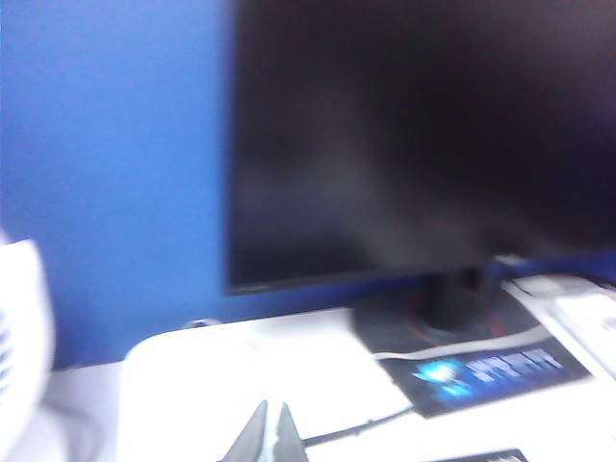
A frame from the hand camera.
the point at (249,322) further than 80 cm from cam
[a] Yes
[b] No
[b]

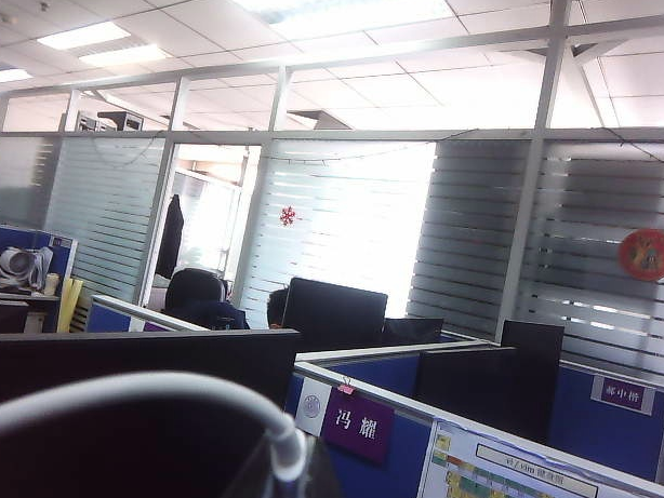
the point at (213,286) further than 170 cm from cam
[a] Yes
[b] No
[a]

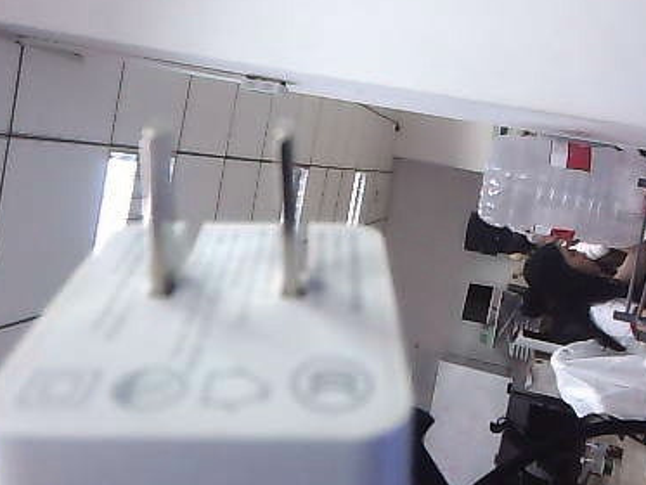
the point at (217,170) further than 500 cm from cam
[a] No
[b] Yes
[a]

